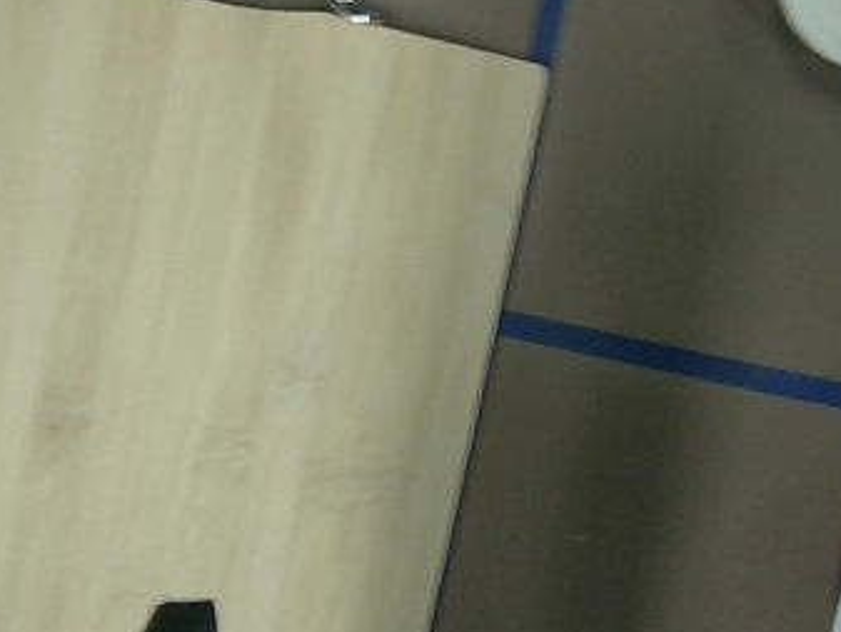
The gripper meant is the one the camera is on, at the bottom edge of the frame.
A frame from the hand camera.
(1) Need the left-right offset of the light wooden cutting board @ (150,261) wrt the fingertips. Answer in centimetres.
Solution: Probably 12.7 cm left.
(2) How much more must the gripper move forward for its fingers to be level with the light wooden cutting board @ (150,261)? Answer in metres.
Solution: Still 0.251 m.
